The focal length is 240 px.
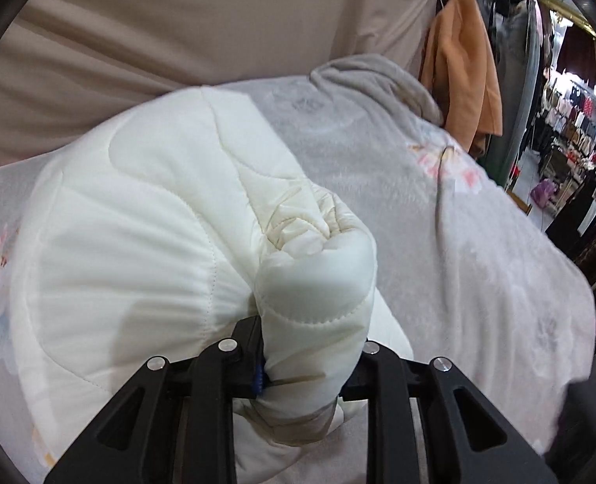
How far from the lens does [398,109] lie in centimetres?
42.8

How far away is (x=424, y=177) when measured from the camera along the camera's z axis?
0.349 metres

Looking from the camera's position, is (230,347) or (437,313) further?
(437,313)

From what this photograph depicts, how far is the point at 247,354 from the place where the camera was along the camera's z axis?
0.249ft

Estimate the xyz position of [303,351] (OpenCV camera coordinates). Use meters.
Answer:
(0.002, 0.033, 0.068)

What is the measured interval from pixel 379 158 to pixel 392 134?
10.6cm

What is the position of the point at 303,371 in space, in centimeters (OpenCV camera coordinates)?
(0.2, 4.0, 6.7)

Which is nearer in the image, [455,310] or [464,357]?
[464,357]

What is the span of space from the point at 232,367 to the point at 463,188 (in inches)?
17.10

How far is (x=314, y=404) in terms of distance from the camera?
0.214 feet

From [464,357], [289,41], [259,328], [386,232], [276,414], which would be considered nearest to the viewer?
[276,414]

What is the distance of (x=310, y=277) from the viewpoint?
6.6 centimetres

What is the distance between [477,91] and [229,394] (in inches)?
29.74

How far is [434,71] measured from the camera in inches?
18.57

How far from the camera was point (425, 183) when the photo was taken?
1.109ft

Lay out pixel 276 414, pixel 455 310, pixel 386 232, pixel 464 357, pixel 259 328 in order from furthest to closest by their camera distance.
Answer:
1. pixel 386 232
2. pixel 455 310
3. pixel 464 357
4. pixel 259 328
5. pixel 276 414

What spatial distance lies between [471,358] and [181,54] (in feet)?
2.057

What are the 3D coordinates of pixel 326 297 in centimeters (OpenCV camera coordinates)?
(0.8, 1.5, 6.6)

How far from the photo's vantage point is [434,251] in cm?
24.9

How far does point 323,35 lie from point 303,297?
2.023 feet

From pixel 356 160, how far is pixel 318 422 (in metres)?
0.335

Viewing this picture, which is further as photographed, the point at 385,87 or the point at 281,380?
the point at 385,87

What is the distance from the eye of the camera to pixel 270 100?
406 mm
